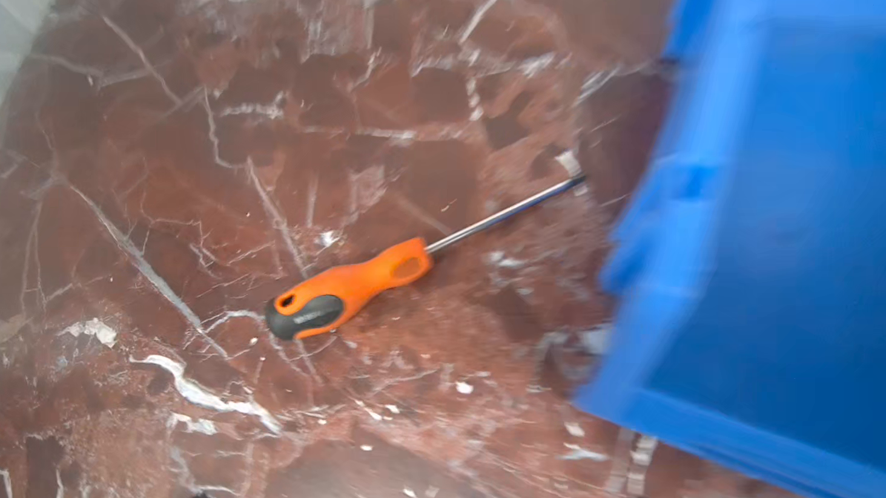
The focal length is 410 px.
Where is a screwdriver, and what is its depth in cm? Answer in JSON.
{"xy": [343, 288], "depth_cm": 22.9}
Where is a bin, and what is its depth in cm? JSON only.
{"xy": [822, 233], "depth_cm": 20.2}
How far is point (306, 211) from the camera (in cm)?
27.8
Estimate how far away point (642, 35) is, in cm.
24.7
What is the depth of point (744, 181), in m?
0.215
